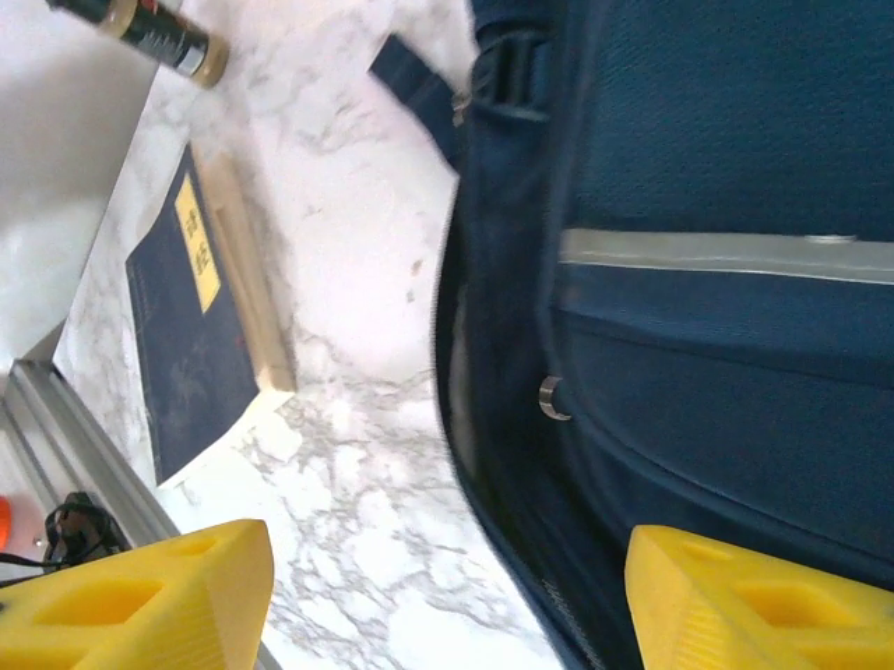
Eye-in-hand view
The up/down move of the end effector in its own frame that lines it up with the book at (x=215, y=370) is 7.8 cm down.
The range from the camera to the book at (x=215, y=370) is 32.0 cm.
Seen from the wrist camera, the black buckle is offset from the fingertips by 1.9 cm right.
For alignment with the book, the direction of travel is left.
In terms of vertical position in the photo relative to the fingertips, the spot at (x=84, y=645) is further down.
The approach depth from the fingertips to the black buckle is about 15.5 cm.
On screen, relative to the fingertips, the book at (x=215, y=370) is higher.
